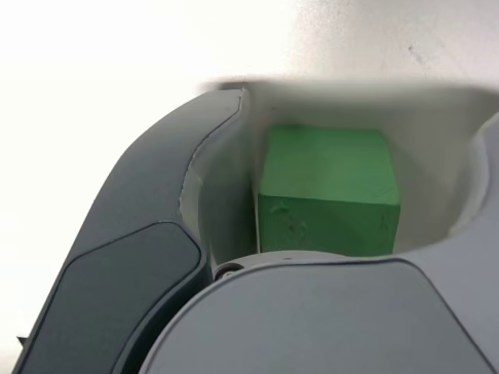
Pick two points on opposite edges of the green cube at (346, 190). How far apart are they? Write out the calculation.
Actual size: about 3.9 cm
Endpoints: (260, 187), (399, 193)
Size in pixels = sqrt((399 - 260)^2 + (193 - 187)^2) = 139 px
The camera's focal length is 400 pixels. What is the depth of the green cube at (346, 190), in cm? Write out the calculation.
Depth = focal length * actual size / size in pixels = 400 * 3.9 / 139 = 11.2 cm
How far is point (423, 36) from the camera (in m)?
0.123
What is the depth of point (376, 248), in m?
0.114
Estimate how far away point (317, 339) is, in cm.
5.1
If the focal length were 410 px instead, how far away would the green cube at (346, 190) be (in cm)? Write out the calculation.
Depth = focal length * actual size / size in pixels = 410 * 3.9 / 139 = 11.5 cm
